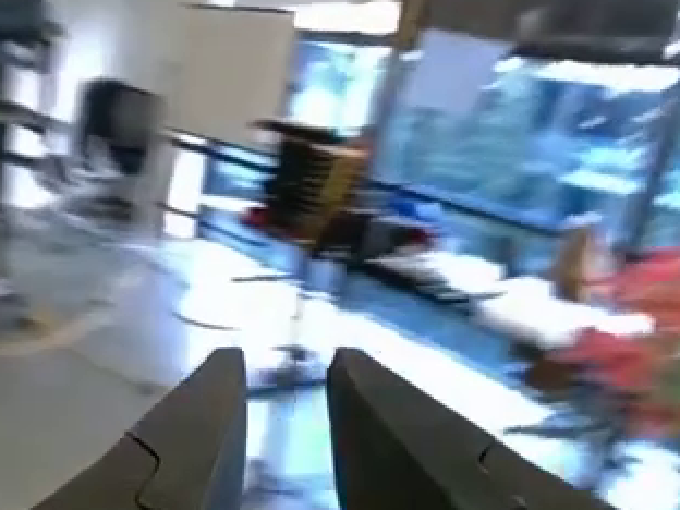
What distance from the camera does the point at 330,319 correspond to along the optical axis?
405.6cm

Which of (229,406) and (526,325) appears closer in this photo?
(229,406)

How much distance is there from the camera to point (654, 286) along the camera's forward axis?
0.473 meters

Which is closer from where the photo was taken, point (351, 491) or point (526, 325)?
point (351, 491)

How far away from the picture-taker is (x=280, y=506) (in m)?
2.245

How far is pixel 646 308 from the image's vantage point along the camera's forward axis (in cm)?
47.3

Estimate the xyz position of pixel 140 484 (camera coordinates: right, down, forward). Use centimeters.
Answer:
(-1.8, 2.1, 6.3)

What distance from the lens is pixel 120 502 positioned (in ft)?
0.194

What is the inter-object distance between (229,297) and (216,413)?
393.4cm

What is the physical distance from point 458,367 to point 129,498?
3759 mm

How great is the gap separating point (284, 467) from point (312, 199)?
3.093ft

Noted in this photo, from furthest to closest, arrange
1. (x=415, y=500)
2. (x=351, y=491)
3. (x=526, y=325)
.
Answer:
(x=526, y=325)
(x=351, y=491)
(x=415, y=500)

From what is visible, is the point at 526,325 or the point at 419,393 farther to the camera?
the point at 526,325

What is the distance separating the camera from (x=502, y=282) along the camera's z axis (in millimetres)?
2489

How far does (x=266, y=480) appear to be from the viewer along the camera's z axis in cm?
236.9

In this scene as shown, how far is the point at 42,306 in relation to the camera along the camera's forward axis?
335.1 centimetres

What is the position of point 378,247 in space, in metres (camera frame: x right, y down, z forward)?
(0.117, -0.026, 2.456)

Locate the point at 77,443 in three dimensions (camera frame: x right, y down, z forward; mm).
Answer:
(-890, 643, 2278)

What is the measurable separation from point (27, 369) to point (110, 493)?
2.941 metres

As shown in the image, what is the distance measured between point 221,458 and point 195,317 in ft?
12.130

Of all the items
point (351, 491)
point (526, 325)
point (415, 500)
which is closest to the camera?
point (415, 500)

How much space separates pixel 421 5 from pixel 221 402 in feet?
12.463

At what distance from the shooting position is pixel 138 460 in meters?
0.067
